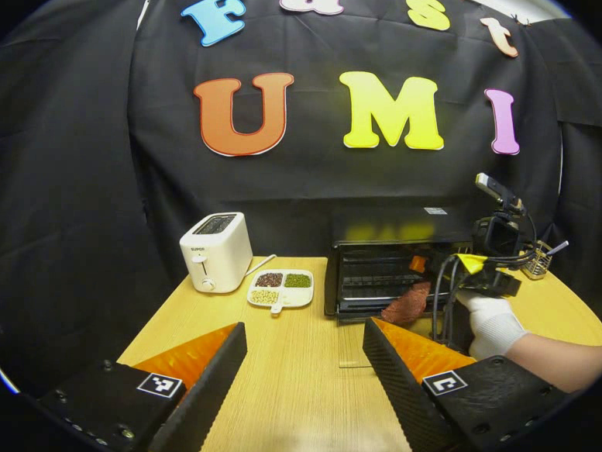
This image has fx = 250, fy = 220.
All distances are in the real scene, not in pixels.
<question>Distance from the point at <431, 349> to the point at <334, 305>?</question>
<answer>36.8 centimeters</answer>
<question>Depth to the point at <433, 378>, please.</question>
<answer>6.6 centimeters</answer>
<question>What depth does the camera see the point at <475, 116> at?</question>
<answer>62.0 centimeters</answer>
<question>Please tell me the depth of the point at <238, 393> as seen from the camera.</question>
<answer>29.0 centimeters</answer>
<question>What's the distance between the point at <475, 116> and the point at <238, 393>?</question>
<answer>105.9 centimeters</answer>
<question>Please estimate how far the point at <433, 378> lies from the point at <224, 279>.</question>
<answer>51.1 centimeters</answer>
